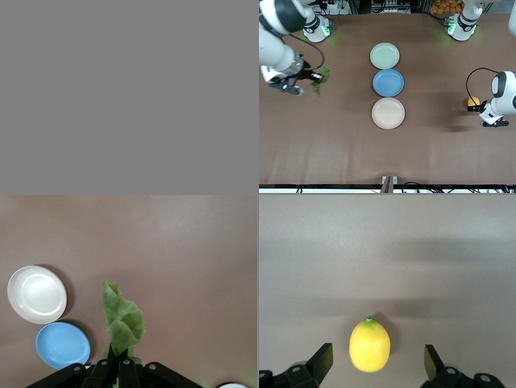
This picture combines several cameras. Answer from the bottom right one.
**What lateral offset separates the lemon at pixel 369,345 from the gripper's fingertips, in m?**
left 0.013 m

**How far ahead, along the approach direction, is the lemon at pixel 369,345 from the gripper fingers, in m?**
0.025 m

